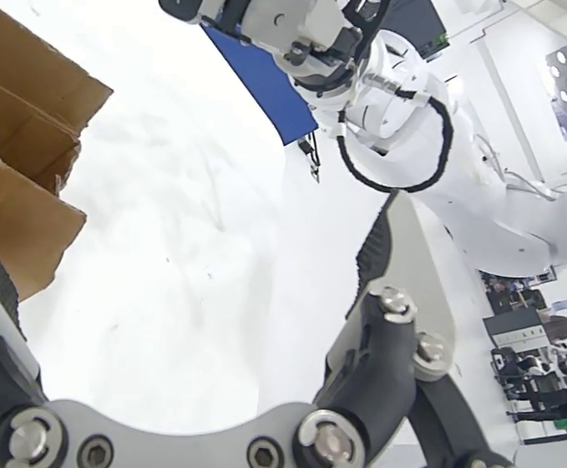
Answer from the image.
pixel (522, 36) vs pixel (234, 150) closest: pixel (234, 150)
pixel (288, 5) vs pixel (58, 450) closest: pixel (58, 450)
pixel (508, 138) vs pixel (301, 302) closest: pixel (301, 302)
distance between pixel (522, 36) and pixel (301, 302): 5.751 m
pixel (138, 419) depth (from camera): 0.250 m
